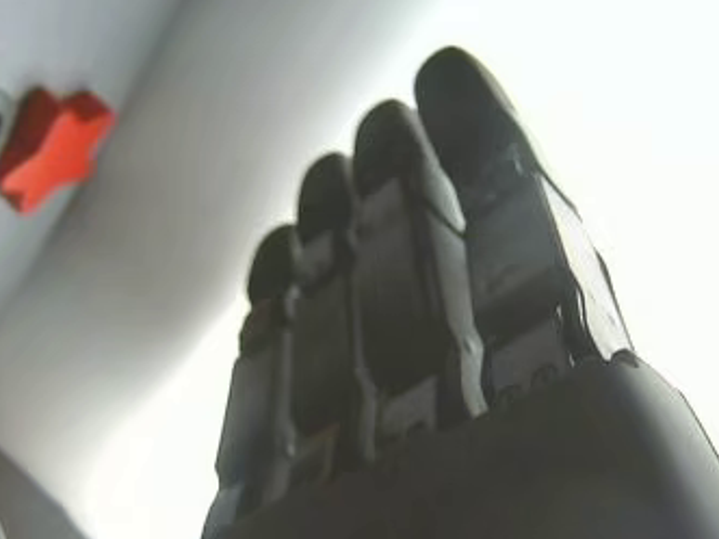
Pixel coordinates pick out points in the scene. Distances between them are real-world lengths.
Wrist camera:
From the spot at column 159, row 347 to the spot at column 213, row 85 it is 15 cm.
From the camera's viewpoint, the closer of the spot at column 16, row 371 and the spot at column 213, row 85 is the spot at column 213, row 85.
From where the picture was taken, the spot at column 159, row 347 is about 40 cm away.
From the viewpoint of this photo, the spot at column 648, row 234 is 34 cm away.
